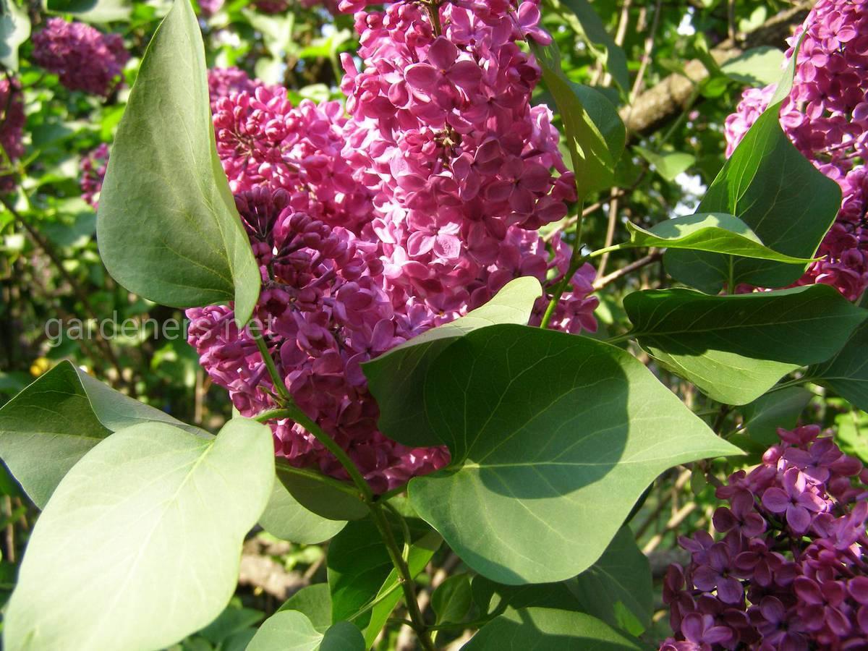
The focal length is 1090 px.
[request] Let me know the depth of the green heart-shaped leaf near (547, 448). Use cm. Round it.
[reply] 30
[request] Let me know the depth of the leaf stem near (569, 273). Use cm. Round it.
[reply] 35
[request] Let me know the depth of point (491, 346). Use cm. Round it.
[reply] 30
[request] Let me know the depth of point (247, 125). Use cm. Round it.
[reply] 37
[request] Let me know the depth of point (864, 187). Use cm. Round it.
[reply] 37
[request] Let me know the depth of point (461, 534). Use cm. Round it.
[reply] 29
